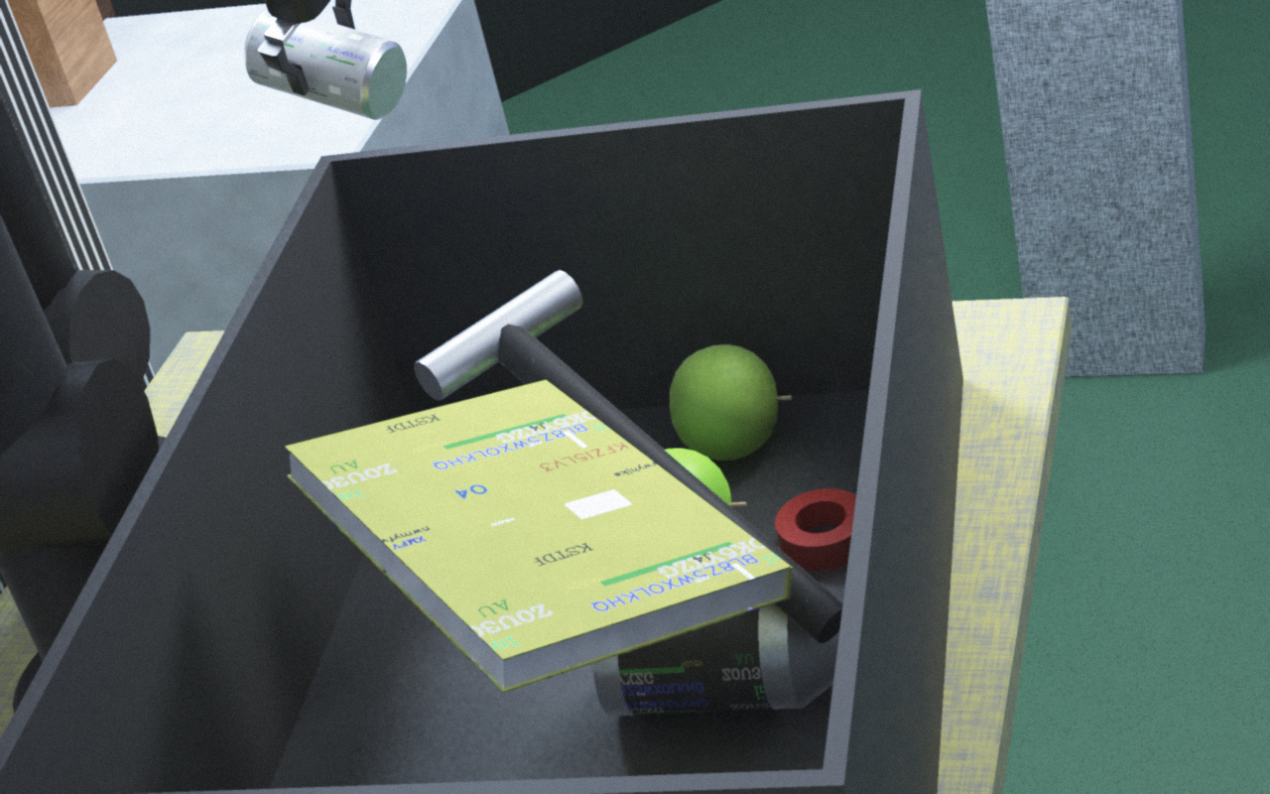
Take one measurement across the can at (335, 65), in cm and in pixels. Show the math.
Actual size: about 13.4 cm
Endpoints: (246, 39), (403, 86)
Size in pixels = sqrt((403 - 246)^2 + (86 - 39)^2) = 164 px
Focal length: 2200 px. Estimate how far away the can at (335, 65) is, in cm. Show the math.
Distance from the camera = focal length * actual size / size in pixels = 2200 * 13.4 / 164 = 179.8 cm
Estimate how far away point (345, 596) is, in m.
1.42
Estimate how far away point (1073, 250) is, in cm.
279.5
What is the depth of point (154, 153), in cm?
232.0
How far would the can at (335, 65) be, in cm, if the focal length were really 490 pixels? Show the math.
Distance from the camera = focal length * actual size / size in pixels = 490 * 13.4 / 164 = 40.0 cm
